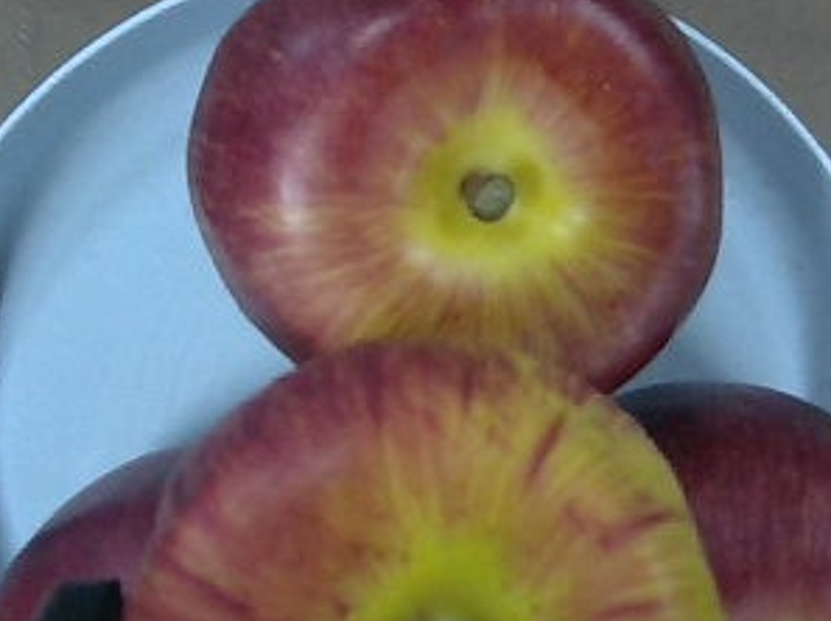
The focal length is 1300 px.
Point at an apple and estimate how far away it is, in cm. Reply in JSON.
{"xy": [451, 138], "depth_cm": 17.0}
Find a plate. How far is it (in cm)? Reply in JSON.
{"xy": [65, 339], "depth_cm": 23.7}
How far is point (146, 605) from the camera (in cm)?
12.6
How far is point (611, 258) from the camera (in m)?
0.174
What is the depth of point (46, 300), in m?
0.236
